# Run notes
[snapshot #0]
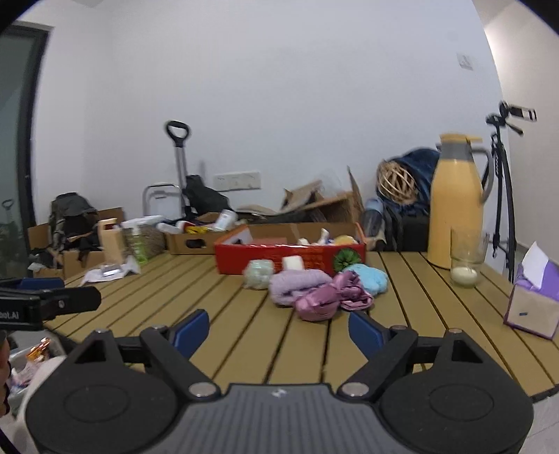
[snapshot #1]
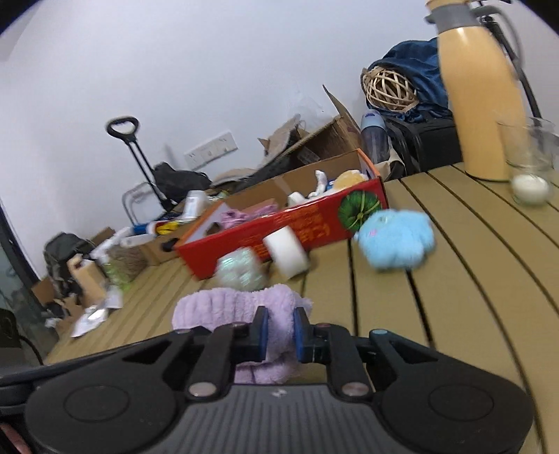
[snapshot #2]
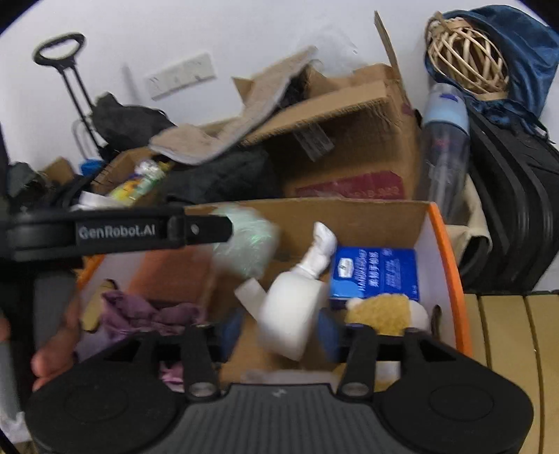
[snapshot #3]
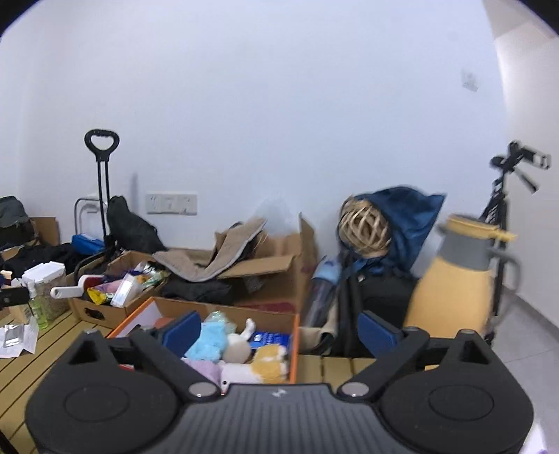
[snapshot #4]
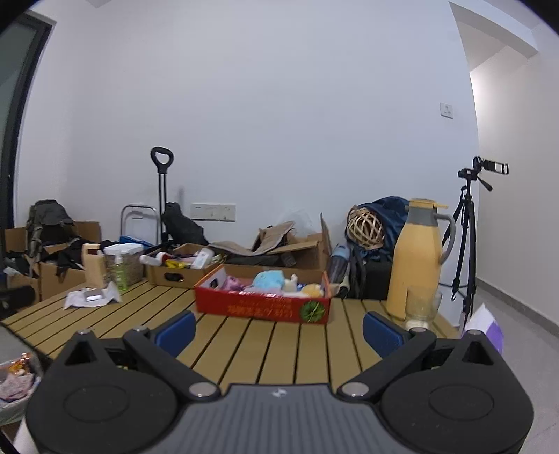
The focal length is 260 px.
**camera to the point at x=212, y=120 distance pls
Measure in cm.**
126.3 cm

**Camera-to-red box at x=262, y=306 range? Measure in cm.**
59.9 cm

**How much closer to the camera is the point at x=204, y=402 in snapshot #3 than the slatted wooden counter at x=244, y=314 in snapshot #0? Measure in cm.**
35.8 cm

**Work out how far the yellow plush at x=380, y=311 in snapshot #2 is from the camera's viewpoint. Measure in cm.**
15.3 cm

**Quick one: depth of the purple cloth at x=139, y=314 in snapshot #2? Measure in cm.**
19.9 cm

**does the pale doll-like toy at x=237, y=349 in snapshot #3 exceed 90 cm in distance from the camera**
no

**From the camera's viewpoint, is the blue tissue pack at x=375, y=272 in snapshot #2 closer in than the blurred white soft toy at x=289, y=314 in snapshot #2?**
no

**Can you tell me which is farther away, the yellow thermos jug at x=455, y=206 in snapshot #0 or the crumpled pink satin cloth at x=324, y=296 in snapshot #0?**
the yellow thermos jug

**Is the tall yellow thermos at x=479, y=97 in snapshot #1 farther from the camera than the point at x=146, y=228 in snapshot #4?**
no

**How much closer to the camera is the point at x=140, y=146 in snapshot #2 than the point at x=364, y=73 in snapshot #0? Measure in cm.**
45.6 cm

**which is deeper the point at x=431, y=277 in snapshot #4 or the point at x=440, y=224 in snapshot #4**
the point at x=440, y=224 in snapshot #4

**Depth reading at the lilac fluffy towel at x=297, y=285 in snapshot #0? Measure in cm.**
42.8 cm

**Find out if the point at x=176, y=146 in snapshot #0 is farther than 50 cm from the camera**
yes

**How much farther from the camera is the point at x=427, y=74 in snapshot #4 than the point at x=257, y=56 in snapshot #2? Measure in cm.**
51.8 cm

